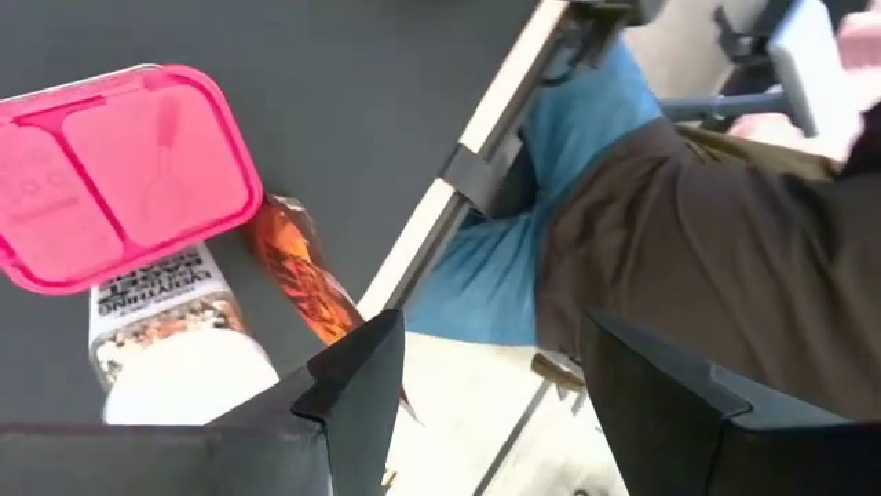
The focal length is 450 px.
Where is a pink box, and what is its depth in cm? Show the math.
Pixel: (130, 181)
Opposite edges: (93, 79), (140, 264)
Size in the image = √((140 − 93)² + (264 − 79)²) = 191 px
Actual size ≈ 5.2 cm
Depth = focal length × actual size ÷ size in the image = 450 × 5.2 ÷ 191 = 12.3 cm
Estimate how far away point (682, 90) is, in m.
1.65
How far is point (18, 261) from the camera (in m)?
0.12
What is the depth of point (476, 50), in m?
0.27
